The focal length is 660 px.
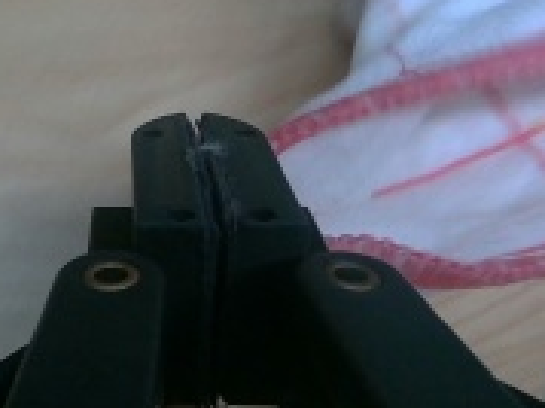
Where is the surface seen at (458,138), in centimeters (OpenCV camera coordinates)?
(4.4, -1.7, 17.5)

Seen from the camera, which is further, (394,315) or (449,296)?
(449,296)

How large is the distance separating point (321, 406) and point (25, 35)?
128mm

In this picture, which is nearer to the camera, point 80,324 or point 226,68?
point 80,324

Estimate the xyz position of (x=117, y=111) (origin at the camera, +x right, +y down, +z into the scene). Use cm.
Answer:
(-3.8, -2.3, 15.9)

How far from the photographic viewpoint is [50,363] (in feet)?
0.20

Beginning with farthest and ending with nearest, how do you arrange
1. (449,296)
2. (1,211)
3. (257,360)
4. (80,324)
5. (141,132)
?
1. (449,296)
2. (1,211)
3. (141,132)
4. (257,360)
5. (80,324)

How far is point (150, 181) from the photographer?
0.298 feet

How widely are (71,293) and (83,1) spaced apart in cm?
12.5

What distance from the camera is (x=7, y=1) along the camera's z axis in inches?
6.48

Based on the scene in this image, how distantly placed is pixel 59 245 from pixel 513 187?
4.51 inches

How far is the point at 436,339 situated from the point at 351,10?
0.454ft

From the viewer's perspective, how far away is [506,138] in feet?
0.59

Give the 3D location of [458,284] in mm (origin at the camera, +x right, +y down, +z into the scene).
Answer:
(40, 18, 163)

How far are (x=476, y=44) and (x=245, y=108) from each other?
0.188 ft

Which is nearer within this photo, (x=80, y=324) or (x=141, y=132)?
(x=80, y=324)

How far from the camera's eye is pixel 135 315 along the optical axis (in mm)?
68

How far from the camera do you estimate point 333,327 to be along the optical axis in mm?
71

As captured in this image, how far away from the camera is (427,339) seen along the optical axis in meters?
0.07

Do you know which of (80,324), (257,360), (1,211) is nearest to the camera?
(80,324)

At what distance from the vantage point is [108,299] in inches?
2.76

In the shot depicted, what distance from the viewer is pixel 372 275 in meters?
0.08

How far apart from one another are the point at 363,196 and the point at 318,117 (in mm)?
22
